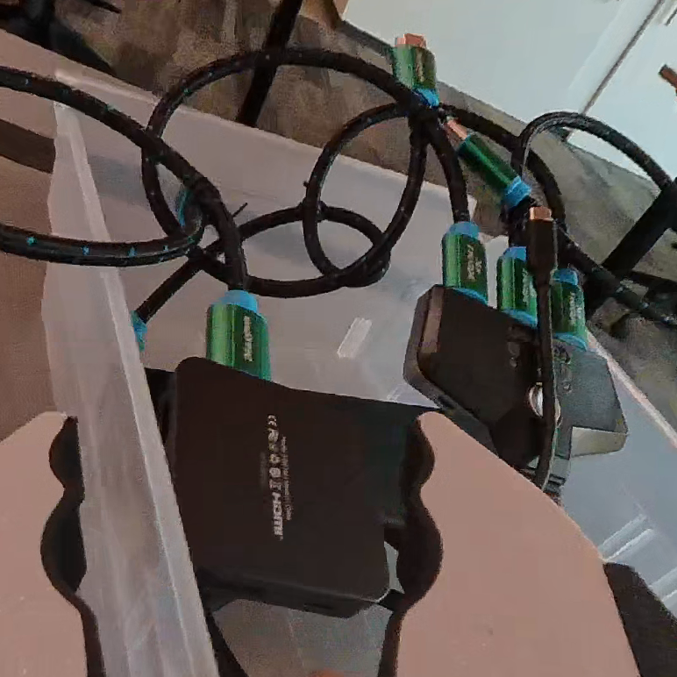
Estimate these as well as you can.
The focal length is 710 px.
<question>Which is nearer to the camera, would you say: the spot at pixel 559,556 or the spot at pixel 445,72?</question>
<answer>the spot at pixel 559,556</answer>
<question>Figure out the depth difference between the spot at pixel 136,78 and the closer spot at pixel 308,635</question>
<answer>238.9 centimeters</answer>
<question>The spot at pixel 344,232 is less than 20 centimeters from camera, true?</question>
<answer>no</answer>
